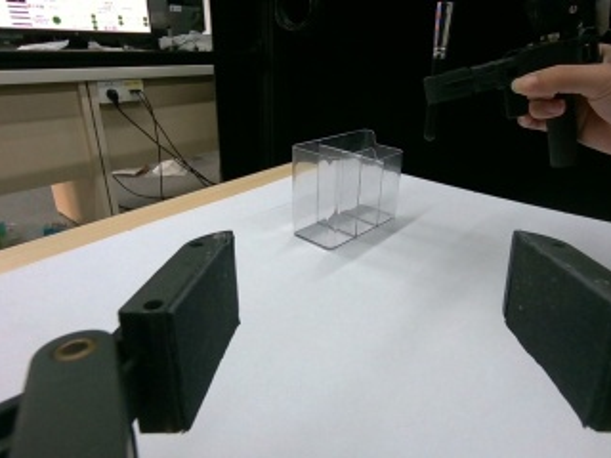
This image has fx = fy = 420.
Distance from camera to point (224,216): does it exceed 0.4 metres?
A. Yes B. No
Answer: A
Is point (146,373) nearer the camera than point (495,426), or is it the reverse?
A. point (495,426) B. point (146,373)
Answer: B
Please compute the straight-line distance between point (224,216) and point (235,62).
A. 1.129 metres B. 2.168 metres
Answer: A
